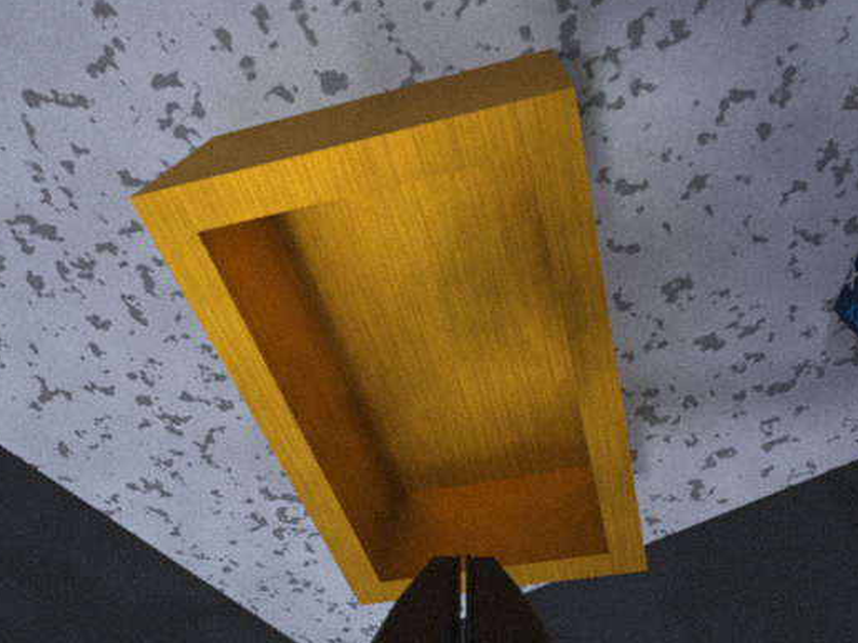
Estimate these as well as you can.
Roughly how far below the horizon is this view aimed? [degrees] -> 57°
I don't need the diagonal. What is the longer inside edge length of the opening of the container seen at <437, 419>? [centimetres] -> 10.1 cm
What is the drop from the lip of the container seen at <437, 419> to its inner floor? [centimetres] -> 2.9 cm
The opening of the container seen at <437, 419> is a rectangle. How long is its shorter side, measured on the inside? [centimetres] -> 5.9 cm
